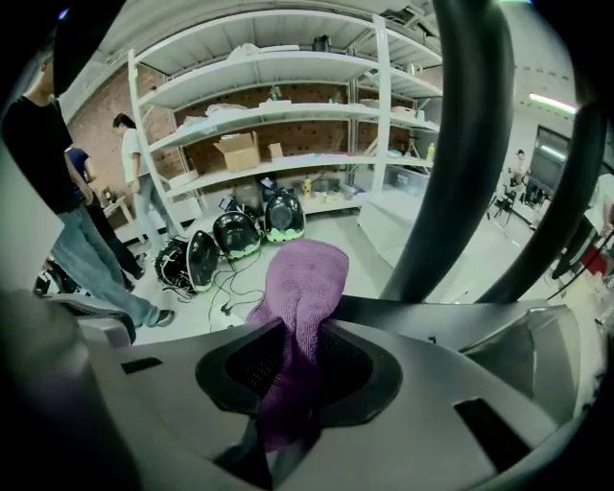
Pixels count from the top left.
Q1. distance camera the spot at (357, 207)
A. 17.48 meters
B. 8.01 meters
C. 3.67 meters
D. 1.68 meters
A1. D

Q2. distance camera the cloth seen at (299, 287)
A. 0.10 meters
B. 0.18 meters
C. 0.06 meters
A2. A

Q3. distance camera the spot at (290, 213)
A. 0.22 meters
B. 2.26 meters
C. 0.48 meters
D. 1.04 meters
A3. D

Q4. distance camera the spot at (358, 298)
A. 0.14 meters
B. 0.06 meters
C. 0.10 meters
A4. A

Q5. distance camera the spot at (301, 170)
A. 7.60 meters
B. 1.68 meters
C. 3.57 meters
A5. B

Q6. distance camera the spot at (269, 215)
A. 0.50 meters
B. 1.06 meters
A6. B

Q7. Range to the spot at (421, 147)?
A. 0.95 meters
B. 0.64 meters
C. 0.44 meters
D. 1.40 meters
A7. D

